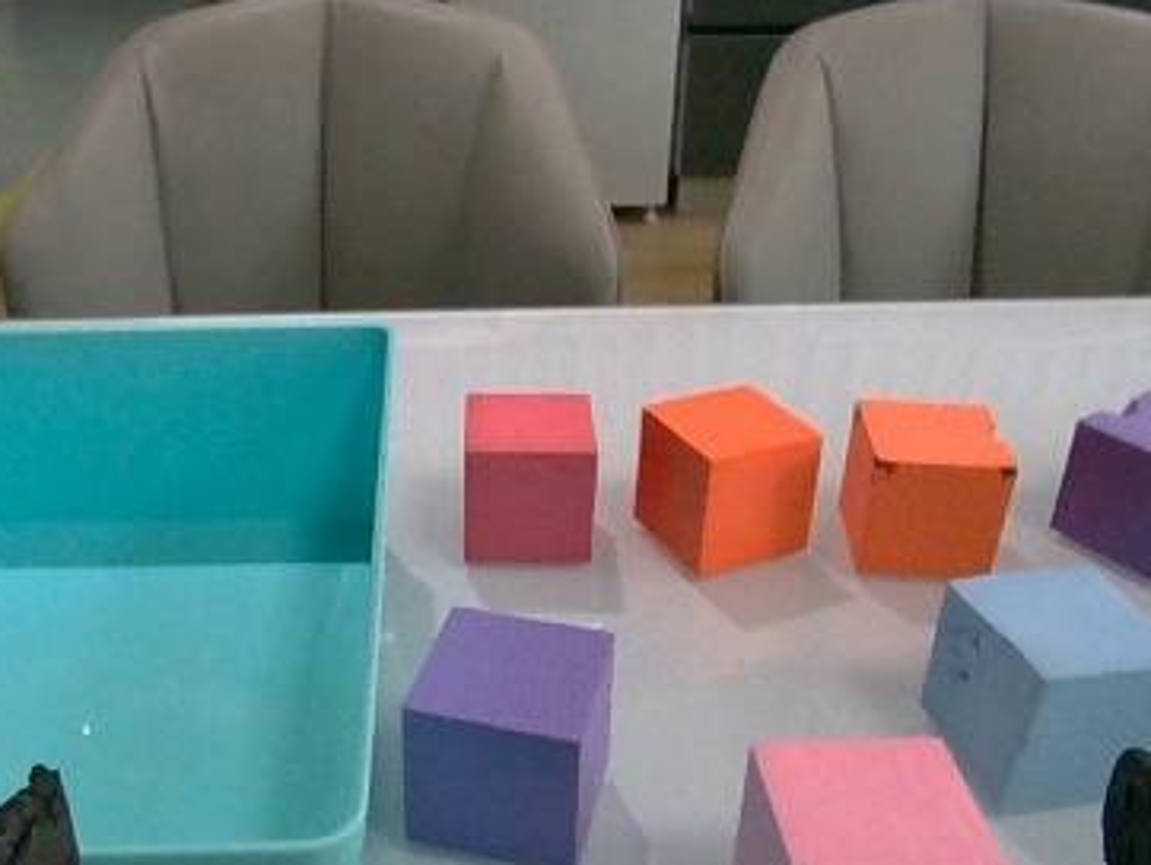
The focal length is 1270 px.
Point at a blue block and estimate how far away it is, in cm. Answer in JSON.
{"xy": [1050, 672], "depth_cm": 41.3}
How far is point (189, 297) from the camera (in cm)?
101.4
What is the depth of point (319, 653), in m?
0.526
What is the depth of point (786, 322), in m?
0.840
